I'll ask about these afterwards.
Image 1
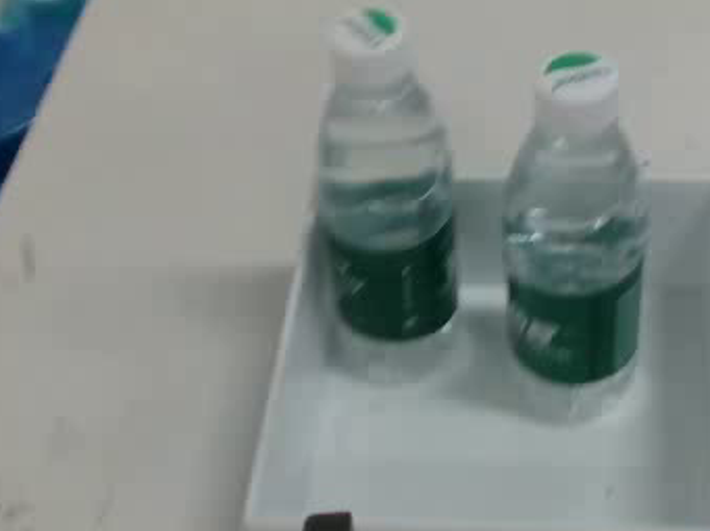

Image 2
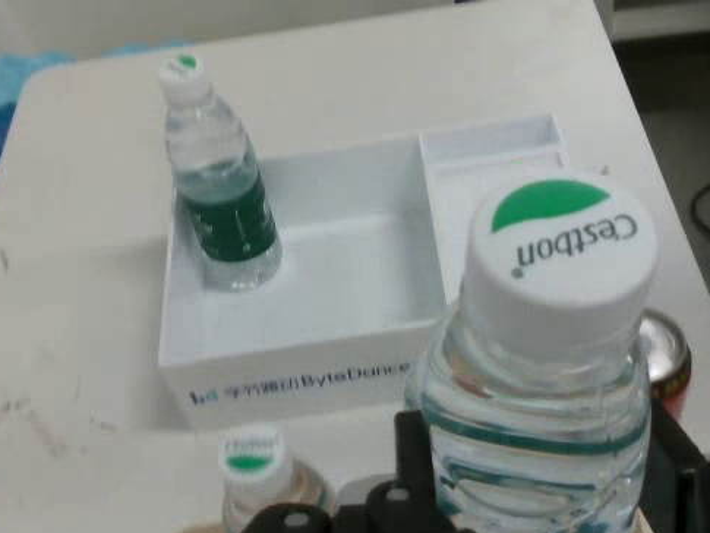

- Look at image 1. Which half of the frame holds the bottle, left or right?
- Right.
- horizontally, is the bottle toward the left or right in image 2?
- Left.
